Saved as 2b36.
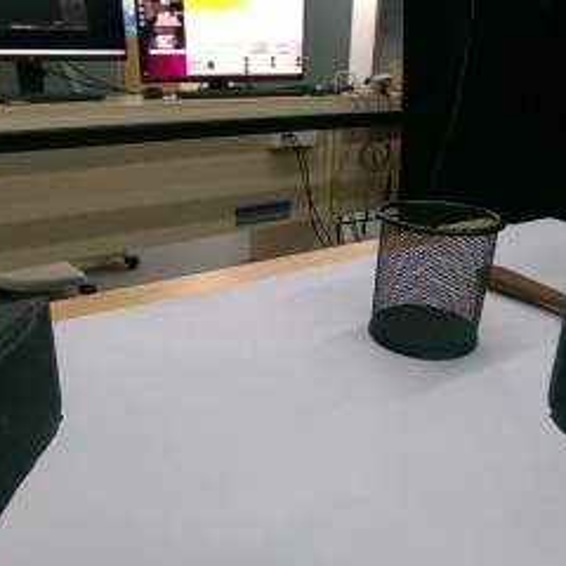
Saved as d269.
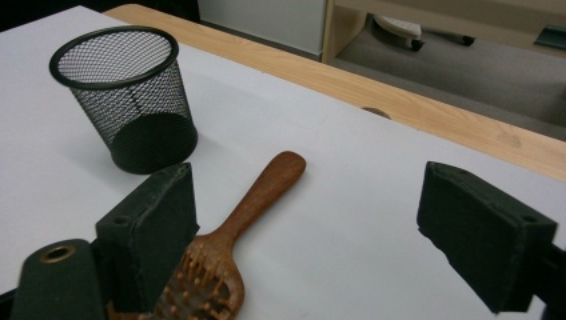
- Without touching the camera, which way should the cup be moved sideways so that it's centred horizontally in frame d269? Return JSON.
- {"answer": "right"}
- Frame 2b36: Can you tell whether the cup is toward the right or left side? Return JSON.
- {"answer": "right"}
